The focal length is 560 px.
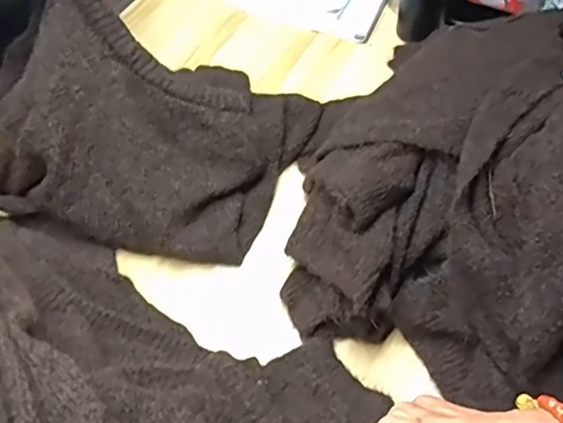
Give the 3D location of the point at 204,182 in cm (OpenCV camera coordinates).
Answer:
(-10.0, -3.9, 73.3)

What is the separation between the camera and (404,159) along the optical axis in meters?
0.665

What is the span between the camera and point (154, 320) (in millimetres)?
679

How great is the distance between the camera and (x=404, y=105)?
27.83 inches

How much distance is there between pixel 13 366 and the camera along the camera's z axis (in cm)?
43.0

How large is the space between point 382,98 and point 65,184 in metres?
0.424

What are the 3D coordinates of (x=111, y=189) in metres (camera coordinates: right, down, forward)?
(-0.217, -0.029, 0.730)

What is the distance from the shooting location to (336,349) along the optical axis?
67.0 cm

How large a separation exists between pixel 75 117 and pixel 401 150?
1.324ft

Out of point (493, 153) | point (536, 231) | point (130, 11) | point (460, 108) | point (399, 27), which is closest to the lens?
point (536, 231)

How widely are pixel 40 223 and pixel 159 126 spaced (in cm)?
20.3

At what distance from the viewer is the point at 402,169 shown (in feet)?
2.175

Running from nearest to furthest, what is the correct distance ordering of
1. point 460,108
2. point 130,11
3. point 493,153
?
1. point 493,153
2. point 460,108
3. point 130,11

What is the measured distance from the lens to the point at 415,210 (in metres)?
0.665

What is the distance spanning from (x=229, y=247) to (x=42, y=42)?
13.42 inches

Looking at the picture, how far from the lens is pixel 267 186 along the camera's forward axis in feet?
2.547

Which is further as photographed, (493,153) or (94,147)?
(94,147)

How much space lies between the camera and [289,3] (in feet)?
3.413

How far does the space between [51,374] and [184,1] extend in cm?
83.8

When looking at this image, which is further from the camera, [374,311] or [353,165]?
[353,165]

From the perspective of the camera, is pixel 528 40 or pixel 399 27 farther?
pixel 399 27

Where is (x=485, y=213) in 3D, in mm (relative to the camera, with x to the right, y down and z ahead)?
(222, 2, 603)

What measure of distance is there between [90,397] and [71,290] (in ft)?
0.892
